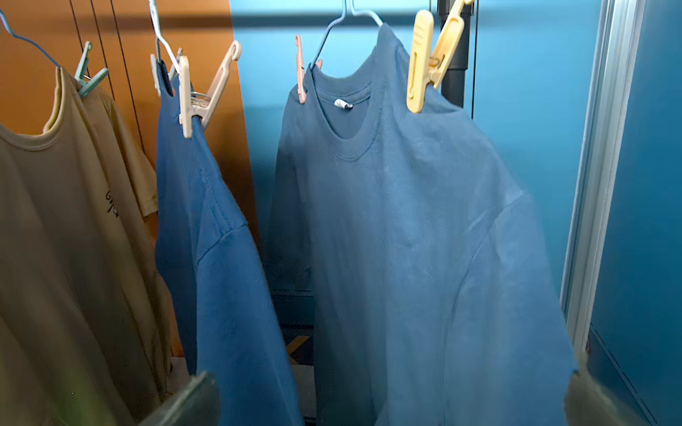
How far apart are the surface at column 370, row 217 and the surface at column 446, row 9 in real space, point to point? Round it. Answer: 18 cm.
Taking 20 cm as the threshold, is the surface at column 7, row 409 beyond it from the camera? Return a boolean. Answer: True
How far does the camera sit from the surface at column 370, row 128? Round it. Answer: 29 cm.
